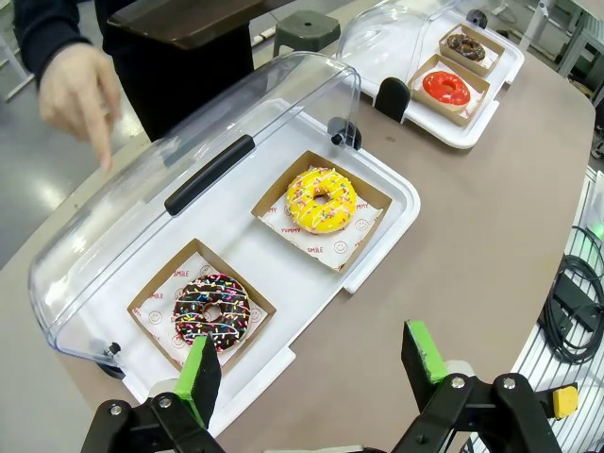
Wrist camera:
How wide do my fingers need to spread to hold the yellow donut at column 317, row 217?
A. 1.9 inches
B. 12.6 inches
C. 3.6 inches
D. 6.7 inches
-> C.
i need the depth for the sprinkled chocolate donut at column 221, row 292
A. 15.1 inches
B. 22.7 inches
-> A.
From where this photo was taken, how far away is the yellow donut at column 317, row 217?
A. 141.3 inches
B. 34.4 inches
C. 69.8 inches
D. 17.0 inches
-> D.
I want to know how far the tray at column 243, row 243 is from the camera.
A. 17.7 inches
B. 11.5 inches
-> A.
